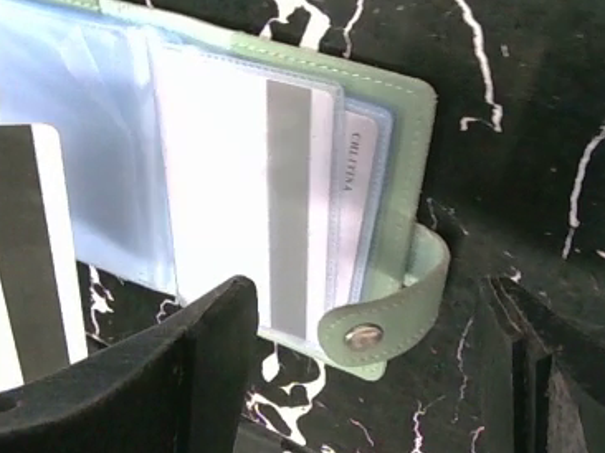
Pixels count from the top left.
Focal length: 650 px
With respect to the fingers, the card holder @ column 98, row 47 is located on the left.
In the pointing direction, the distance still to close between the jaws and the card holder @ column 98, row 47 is 8 cm.
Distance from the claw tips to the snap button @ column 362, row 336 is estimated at 2 cm.
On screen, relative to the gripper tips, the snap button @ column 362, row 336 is lower.
